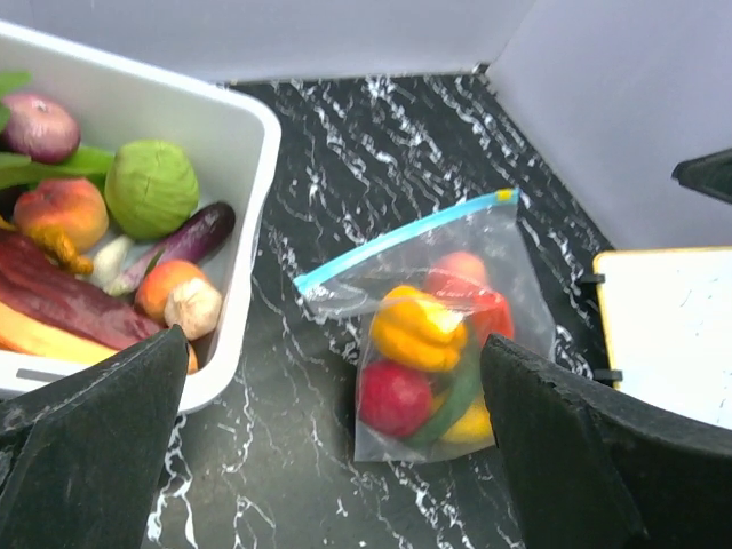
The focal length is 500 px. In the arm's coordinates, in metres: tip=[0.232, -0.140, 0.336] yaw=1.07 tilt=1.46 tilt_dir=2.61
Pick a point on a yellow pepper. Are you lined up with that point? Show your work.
Yellow pepper: at (419, 332)
Where the gripper would land if it went straight down: (206, 506)
Gap right in the picture: about 0.152 m
Gap up in the picture: about 0.137 m
Picture right, in the arm's axes = (cos(yaw), sin(yaw)) = (cos(1.07), sin(1.07)) = (0.480, 0.877)
Picture up, in the arm's axes = (-sin(yaw), cos(yaw)) = (-0.877, 0.480)
Move = gap right * picture right + gap up * picture up = 0.152 * (0.480, 0.877) + 0.137 * (-0.877, 0.480) = (-0.047, 0.199) m
New position = tip + move = (0.232, -0.140) + (-0.047, 0.199) = (0.185, 0.059) m
Length of the move = sqrt((-0.047)^2 + 0.199^2) = 0.204 m
Lined up (within 0.02 m)? 0.204 >= 0.02, so no
